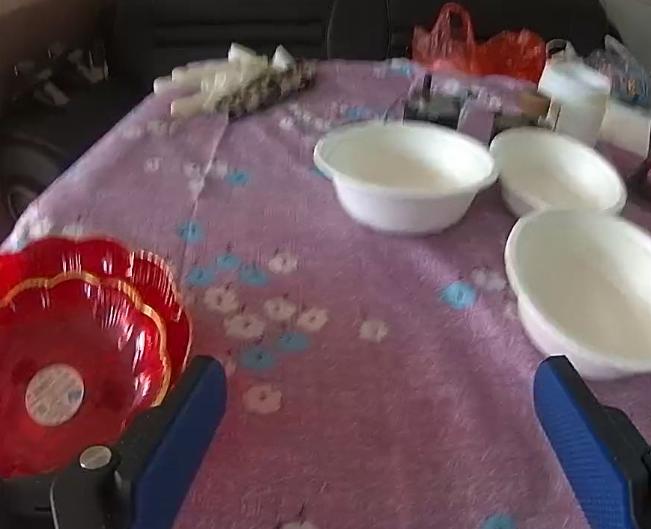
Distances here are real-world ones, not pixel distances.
[INFO] pixel (x=31, y=269) to pixel (x=225, y=233) dist: 6 in
[INFO] distance from pixel (x=189, y=404) to pixel (x=151, y=290): 7 in
[INFO] pixel (x=189, y=404) z-depth: 4 in
[INFO] estimated depth of pixel (x=618, y=351): 11 in
[INFO] pixel (x=490, y=273) / pixel (x=100, y=82) distance: 56 in
[INFO] camera range to pixel (x=225, y=233): 15 in
